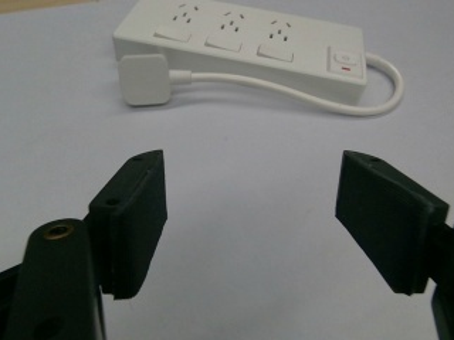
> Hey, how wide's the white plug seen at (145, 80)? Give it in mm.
about 37 millimeters
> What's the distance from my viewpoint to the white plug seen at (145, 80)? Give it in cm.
about 22.9 centimeters
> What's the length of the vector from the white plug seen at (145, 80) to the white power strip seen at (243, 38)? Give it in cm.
about 9.5 centimeters
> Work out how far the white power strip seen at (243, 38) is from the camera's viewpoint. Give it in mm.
about 266 millimeters
